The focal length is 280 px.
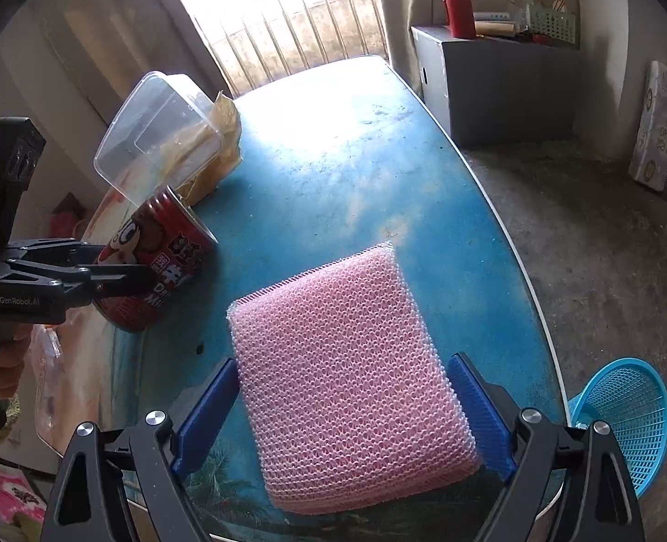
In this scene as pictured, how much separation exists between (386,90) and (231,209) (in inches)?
8.64

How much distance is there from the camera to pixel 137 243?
15.0 cm

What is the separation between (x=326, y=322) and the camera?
0.107m

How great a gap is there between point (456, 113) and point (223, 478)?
39.62 inches

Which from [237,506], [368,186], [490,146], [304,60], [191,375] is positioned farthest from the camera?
[304,60]

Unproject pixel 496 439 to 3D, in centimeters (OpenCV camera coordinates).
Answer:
(4.7, 4.8, 6.0)

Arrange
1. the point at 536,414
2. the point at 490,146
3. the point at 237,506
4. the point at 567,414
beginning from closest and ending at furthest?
the point at 536,414
the point at 567,414
the point at 237,506
the point at 490,146

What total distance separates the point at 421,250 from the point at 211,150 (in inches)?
8.26

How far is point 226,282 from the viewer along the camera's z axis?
0.183 m

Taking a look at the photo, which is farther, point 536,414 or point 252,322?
point 252,322

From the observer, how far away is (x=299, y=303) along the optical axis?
0.378 feet

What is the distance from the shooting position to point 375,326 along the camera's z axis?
0.335 feet

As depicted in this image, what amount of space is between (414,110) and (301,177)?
5.20 inches

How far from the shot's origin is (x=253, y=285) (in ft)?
0.572

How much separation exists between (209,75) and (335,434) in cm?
112.9

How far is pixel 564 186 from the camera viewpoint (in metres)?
0.661

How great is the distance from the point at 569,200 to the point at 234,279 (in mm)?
941

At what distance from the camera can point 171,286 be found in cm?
17.1

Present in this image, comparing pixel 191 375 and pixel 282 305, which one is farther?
pixel 191 375

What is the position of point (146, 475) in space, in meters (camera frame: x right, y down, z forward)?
(-0.046, 0.048, 0.043)

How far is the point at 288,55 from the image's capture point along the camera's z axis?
1.636 meters

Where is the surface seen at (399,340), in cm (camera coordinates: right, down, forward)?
(2.4, 2.5, 9.8)
